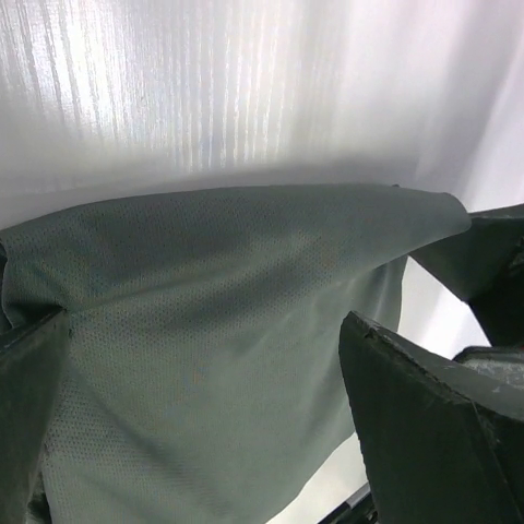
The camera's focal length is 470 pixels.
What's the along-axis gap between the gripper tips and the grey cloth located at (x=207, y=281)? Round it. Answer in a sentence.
Counting only the direction the gripper points, the grey cloth located at (x=207, y=281) is ahead of the jaw tips by 2 centimeters.
